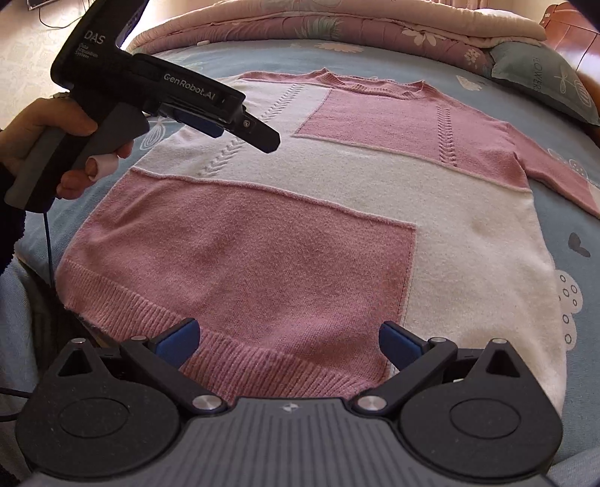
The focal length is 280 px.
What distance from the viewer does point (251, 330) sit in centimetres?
16.1

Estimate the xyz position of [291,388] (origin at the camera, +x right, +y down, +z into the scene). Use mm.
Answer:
(0, 71, 140)

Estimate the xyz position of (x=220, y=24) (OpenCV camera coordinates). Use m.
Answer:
(-0.285, -0.949, 0.815)

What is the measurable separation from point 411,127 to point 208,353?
331 millimetres

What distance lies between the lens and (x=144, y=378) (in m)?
0.07

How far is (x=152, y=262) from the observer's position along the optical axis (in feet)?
0.65

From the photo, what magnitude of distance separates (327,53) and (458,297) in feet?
2.27

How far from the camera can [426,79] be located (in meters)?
0.46

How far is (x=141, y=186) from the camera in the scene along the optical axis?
252mm

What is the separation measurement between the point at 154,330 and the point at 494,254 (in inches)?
10.20

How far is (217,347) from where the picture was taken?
0.15 m

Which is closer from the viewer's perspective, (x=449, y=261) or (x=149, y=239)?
(x=449, y=261)

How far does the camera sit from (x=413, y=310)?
0.16m

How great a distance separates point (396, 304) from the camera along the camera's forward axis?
6.53 inches

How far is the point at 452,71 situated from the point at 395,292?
2.524 ft

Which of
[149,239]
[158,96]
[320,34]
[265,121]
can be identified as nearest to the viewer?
[158,96]

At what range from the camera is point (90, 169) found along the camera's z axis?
0.514ft

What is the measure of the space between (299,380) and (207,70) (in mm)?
676

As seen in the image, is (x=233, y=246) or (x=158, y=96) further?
(x=233, y=246)

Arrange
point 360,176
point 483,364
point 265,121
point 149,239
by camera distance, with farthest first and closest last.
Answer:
point 265,121 > point 360,176 > point 149,239 > point 483,364

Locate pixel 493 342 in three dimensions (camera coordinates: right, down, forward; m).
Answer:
(0.071, 0.030, 0.075)

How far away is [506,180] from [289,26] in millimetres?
932

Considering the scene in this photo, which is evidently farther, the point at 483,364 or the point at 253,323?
the point at 253,323
